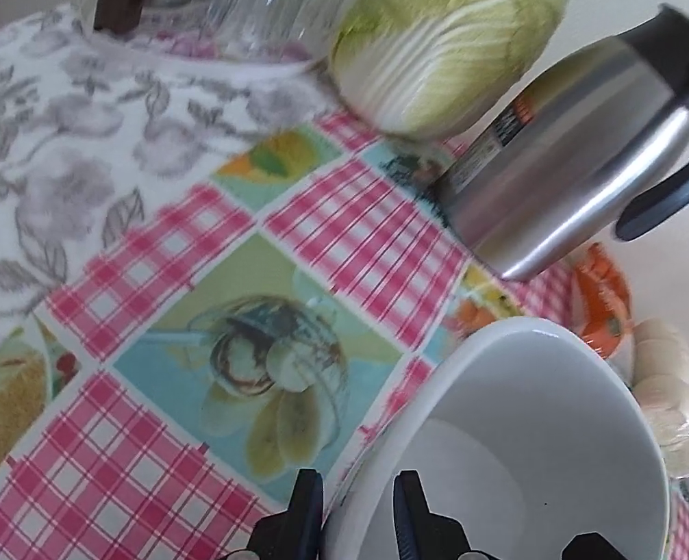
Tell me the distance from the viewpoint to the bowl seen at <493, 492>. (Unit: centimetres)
13.9 cm
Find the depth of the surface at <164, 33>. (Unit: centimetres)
31.5 cm
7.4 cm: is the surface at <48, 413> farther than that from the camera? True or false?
true
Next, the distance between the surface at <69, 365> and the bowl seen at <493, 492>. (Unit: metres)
0.190 m
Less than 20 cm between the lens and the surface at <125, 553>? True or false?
true
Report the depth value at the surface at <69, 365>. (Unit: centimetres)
15.9 cm
